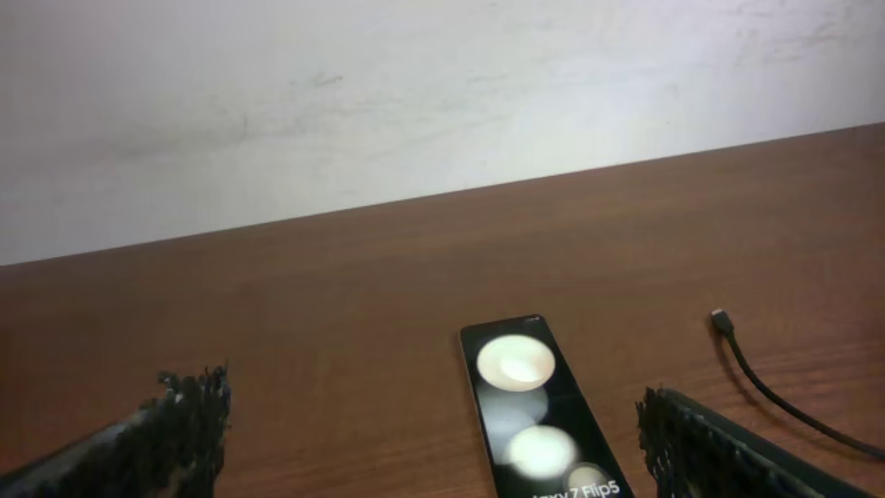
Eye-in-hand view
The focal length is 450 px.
I need to point straight at the phone located at (551, 458). How much left/right, how much up/down? Reply in plain English.
Just 2.5 inches to the right and 5.9 inches down.
How far in the gripper's pointing direction does the phone located at (551, 458) lie beyond the fingertips? Reply in plain English.
4.3 inches from the fingertips.
